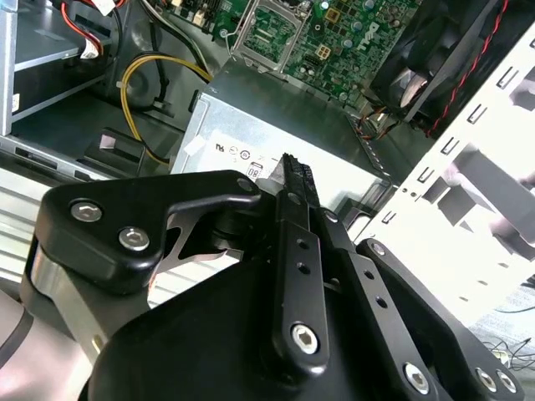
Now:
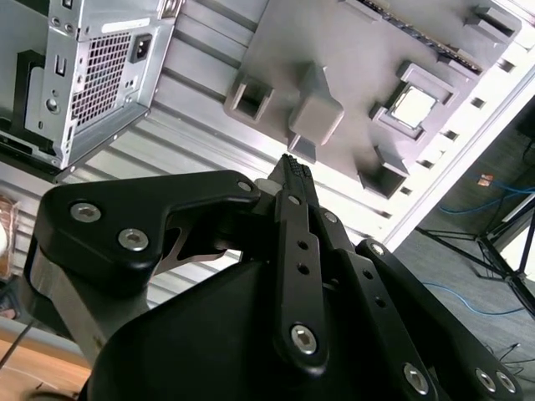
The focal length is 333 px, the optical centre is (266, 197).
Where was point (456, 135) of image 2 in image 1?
out of view
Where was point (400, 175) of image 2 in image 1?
out of view
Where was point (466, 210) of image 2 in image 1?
hidden
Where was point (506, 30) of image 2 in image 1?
out of view
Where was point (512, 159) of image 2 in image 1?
out of view
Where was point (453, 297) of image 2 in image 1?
hidden
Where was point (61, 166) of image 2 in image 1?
hidden
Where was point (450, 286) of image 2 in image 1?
hidden
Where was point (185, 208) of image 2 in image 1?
on the gripper
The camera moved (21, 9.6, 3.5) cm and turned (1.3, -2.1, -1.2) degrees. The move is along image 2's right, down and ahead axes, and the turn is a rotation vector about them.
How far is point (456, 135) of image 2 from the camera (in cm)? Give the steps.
In image 1: out of view, so can't triangulate
Depth by eye ~ 36.4 cm
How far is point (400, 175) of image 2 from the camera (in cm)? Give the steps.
In image 1: out of view, so can't triangulate
Depth by eye ~ 35.0 cm
